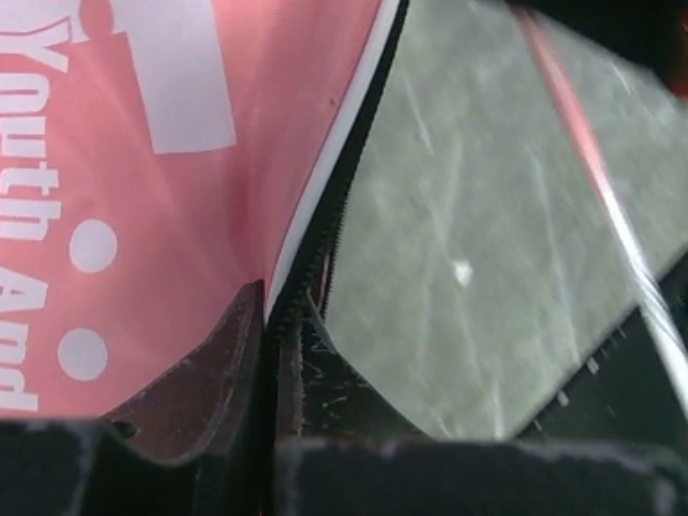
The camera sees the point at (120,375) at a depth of 16.7 cm.
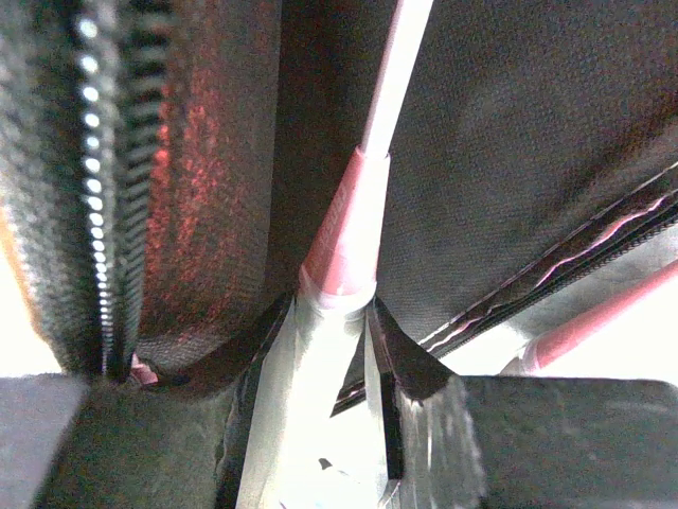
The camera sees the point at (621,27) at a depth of 8.8 cm.
